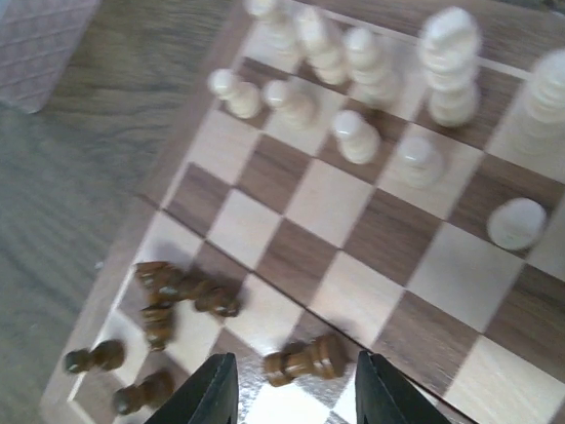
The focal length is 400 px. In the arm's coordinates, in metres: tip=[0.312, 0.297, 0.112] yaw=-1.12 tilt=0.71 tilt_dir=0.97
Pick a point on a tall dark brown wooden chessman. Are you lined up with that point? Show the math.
Tall dark brown wooden chessman: at (322, 358)
Spot straight below the gripper: (365, 346)
Offset right in the image ≈ -0.013 m
Offset up in the image ≈ -0.004 m
Image right, in the arm's axes = (cos(yaw), sin(yaw)) = (cos(-1.12), sin(-1.12)) = (0.436, -0.900)
Image up, in the arm's axes = (-sin(yaw), cos(yaw)) = (0.900, 0.436)
Move = offset right * image right + offset up * image up = -0.013 * (0.436, -0.900) + (-0.004) * (0.900, 0.436) = (-0.009, 0.010) m
Goal = tip + move = (0.312, 0.297) + (-0.009, 0.010) = (0.303, 0.307) m
Length of the move = sqrt((-0.009)^2 + 0.010^2) = 0.013 m
Lined up (within 0.02 m)? 0.013 < 0.02, so yes
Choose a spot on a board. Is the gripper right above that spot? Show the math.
Board: at (328, 245)
Spot straight below the gripper: (365, 346)
Offset right in the image ≈ -0.015 m
Offset up in the image ≈ 0.041 m
Image right, in the arm's axes = (cos(yaw), sin(yaw)) = (cos(-1.12), sin(-1.12)) = (0.436, -0.900)
Image up, in the arm's axes = (-sin(yaw), cos(yaw)) = (0.900, 0.436)
Move = offset right * image right + offset up * image up = -0.015 * (0.436, -0.900) + 0.041 * (0.900, 0.436) = (0.030, 0.031) m
Goal = tip + move = (0.312, 0.297) + (0.030, 0.031) = (0.342, 0.328) m
Length of the move = sqrt(0.030^2 + 0.031^2) = 0.043 m
Lined up (within 0.02 m)? 0.043 >= 0.02, so no
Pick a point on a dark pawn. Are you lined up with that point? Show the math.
Dark pawn: at (108, 355)
Spot straight below the gripper: (365, 346)
Offset right in the image ≈ -0.130 m
Offset up in the image ≈ -0.010 m
Image right, in the arm's axes = (cos(yaw), sin(yaw)) = (cos(-1.12), sin(-1.12)) = (0.436, -0.900)
Image up, in the arm's axes = (-sin(yaw), cos(yaw)) = (0.900, 0.436)
Move = offset right * image right + offset up * image up = -0.130 * (0.436, -0.900) + (-0.010) * (0.900, 0.436) = (-0.066, 0.113) m
Goal = tip + move = (0.312, 0.297) + (-0.066, 0.113) = (0.246, 0.410) m
Length of the move = sqrt((-0.066)^2 + 0.113^2) = 0.131 m
Lined up (within 0.02 m)? 0.131 >= 0.02, so no
